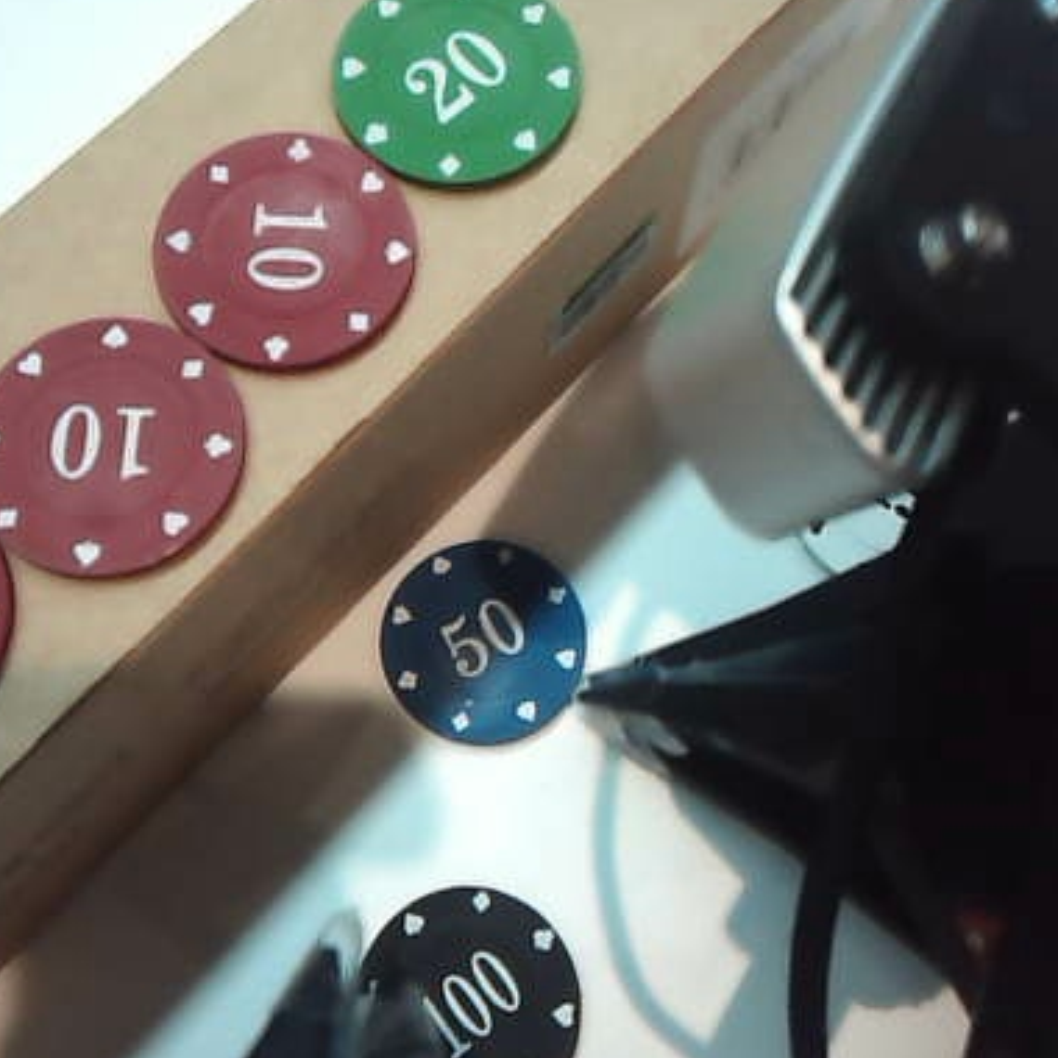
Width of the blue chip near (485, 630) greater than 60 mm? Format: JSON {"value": false}
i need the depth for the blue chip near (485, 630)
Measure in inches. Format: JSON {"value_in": 9.3}
